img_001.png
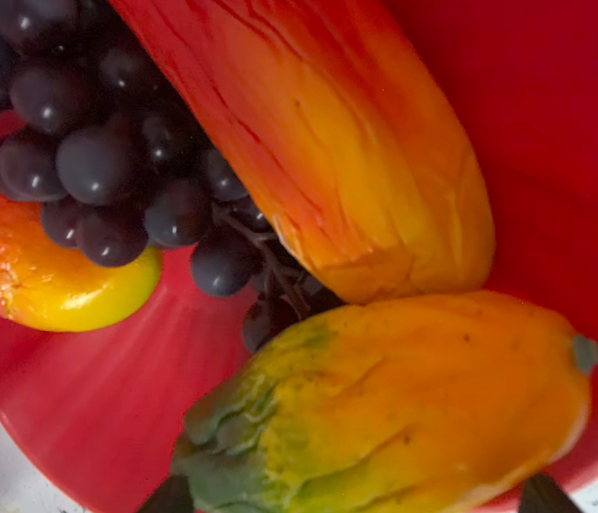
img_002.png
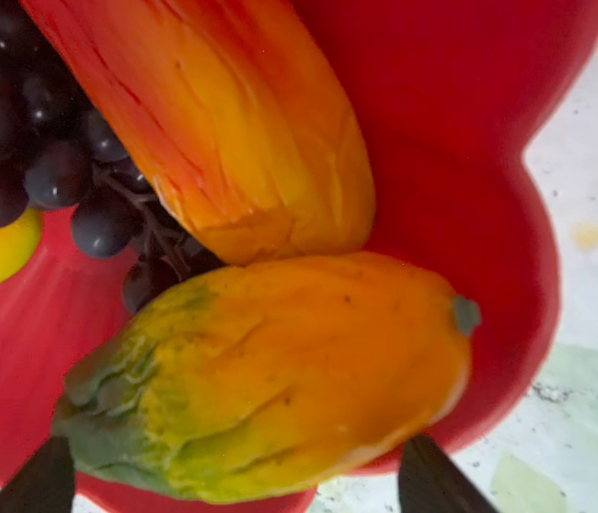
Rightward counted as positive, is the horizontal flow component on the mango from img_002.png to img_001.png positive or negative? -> Positive.
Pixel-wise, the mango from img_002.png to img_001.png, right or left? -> Right.
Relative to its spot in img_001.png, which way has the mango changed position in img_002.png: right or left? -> Left.
